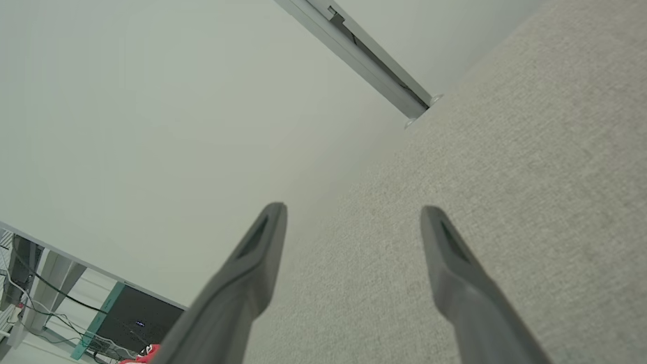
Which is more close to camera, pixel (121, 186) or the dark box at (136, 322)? pixel (121, 186)
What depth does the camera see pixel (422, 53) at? about 61.2 centimetres
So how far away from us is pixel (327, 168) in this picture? about 78.1 centimetres
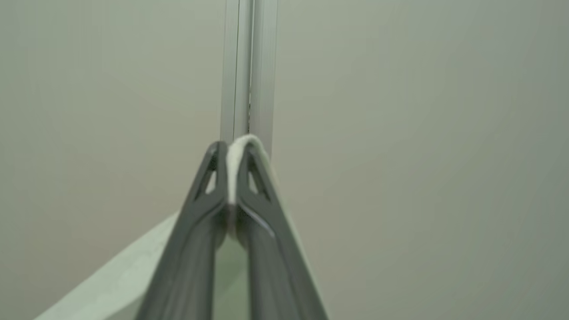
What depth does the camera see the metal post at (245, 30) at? about 41.8 centimetres
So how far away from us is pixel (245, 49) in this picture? about 42.0 centimetres
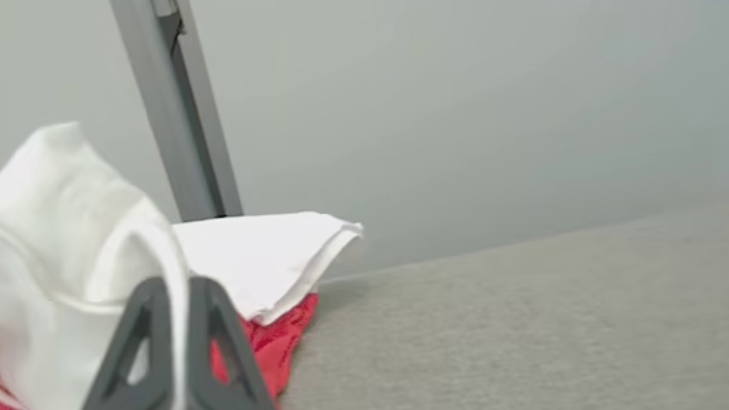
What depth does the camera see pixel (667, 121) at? about 65.6 centimetres
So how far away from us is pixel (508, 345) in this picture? about 31.0 centimetres
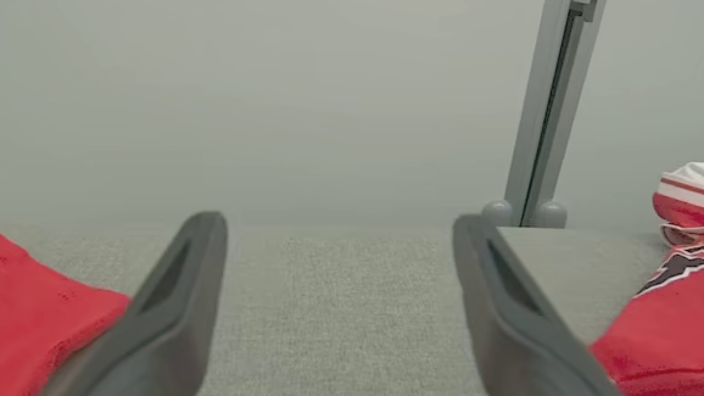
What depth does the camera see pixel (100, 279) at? about 35.6 centimetres
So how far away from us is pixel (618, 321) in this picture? about 31.7 centimetres
